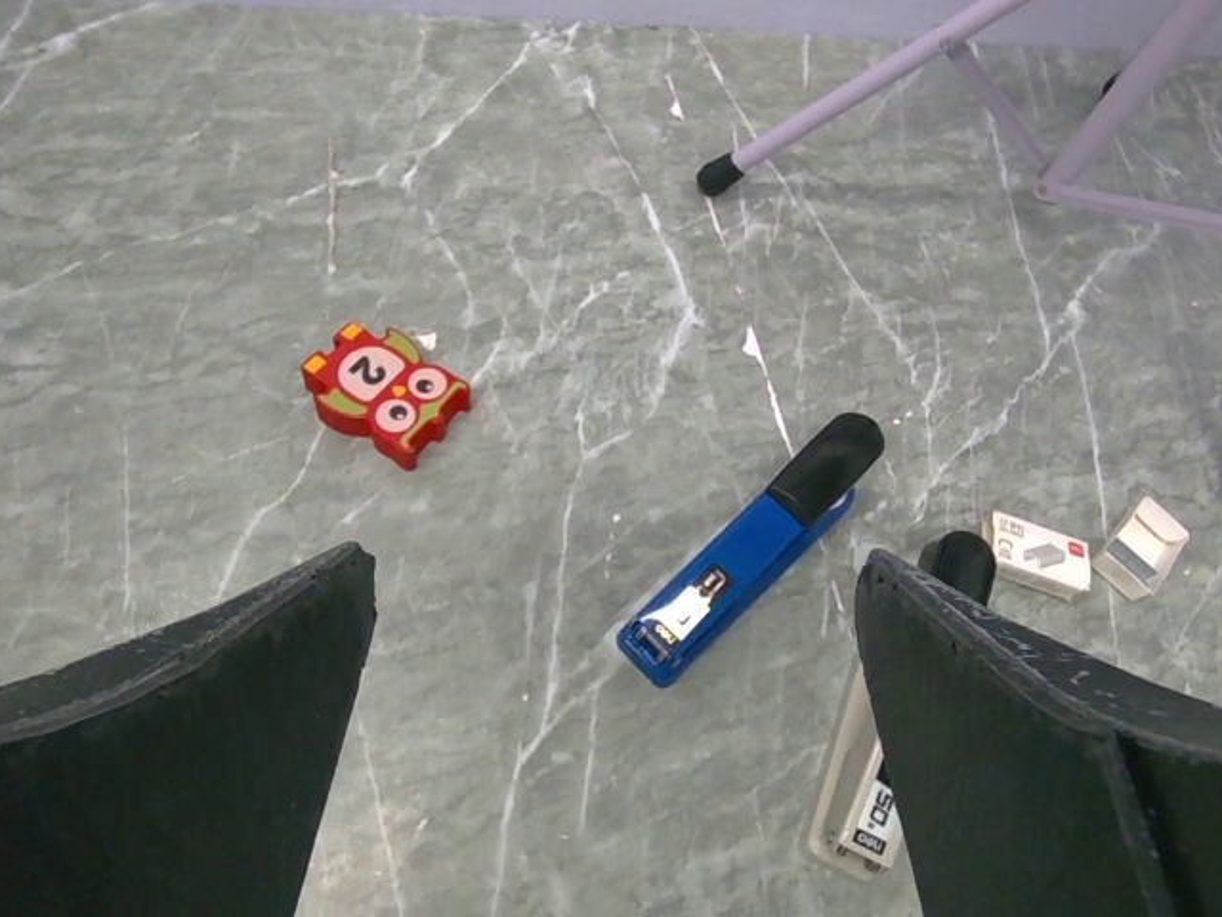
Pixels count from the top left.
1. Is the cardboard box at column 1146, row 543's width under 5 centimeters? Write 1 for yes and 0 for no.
1
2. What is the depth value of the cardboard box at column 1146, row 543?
0.451 meters.
